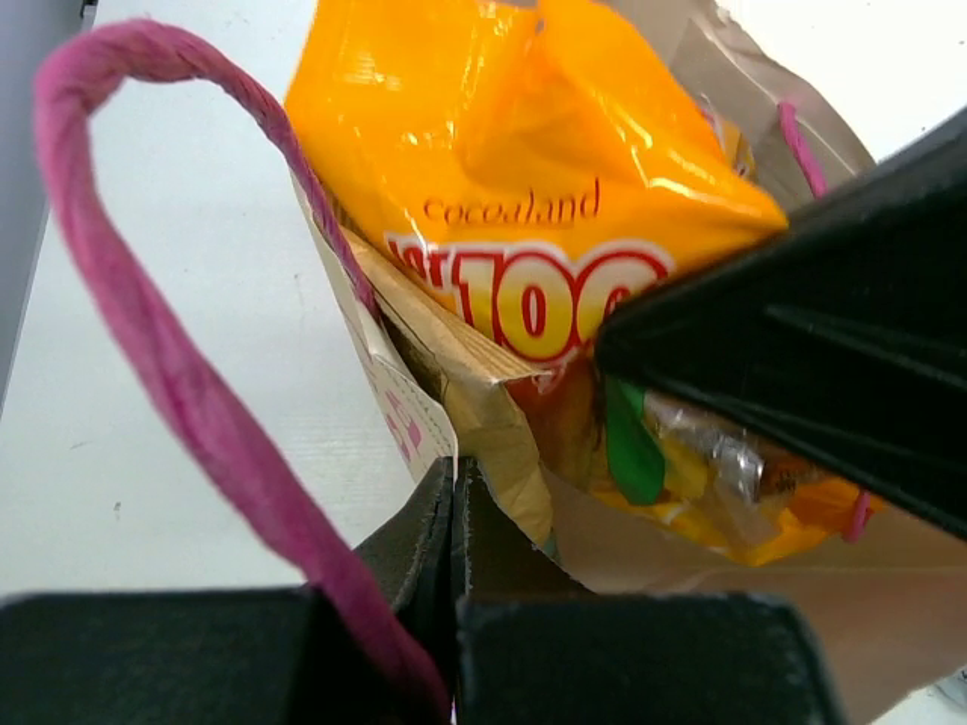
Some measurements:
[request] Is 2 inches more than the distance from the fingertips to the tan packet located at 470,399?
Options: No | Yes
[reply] Yes
